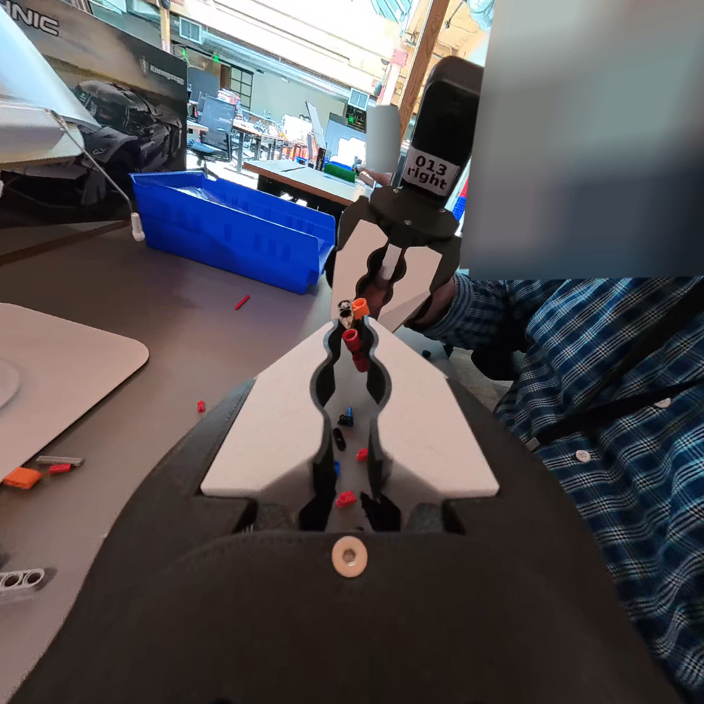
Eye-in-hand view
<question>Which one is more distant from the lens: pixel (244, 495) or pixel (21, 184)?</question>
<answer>pixel (21, 184)</answer>
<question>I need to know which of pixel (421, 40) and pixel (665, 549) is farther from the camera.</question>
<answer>pixel (421, 40)</answer>
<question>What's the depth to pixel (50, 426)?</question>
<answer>8.1 in</answer>
